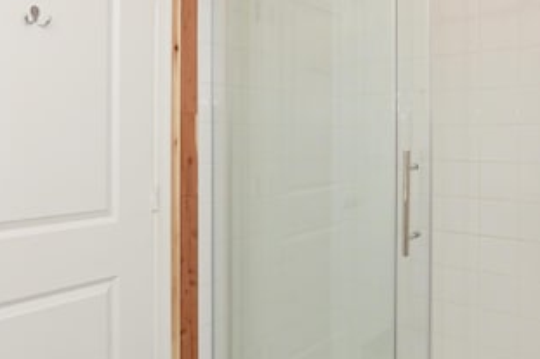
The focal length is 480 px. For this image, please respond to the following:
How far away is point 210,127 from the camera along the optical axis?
187cm

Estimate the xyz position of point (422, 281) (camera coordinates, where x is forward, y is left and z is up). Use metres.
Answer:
(1.53, -0.48, -0.31)

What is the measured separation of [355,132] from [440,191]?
79 cm

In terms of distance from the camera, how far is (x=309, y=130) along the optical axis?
175cm

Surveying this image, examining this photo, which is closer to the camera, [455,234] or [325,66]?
[325,66]

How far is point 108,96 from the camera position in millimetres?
1531

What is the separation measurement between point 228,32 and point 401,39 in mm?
746

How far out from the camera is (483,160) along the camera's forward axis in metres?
2.03

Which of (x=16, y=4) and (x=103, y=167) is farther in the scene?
(x=103, y=167)

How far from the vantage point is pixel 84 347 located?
5.14 feet

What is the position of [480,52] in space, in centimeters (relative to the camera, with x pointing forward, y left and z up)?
(199, -92, 56)

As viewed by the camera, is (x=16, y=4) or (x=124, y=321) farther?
(x=124, y=321)

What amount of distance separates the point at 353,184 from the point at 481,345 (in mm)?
1039

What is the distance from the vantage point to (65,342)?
59.8 inches

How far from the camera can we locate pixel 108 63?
1515 mm

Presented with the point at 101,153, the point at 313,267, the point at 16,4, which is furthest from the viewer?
the point at 313,267

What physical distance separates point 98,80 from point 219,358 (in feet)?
3.82

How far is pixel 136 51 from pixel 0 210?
63 centimetres

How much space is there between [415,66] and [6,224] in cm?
125

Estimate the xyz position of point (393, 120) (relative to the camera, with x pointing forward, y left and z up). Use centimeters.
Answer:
(145, -38, 19)

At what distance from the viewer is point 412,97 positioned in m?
1.41

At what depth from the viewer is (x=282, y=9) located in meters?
1.75

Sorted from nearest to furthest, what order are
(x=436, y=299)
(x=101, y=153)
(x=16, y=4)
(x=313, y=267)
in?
1. (x=16, y=4)
2. (x=101, y=153)
3. (x=313, y=267)
4. (x=436, y=299)
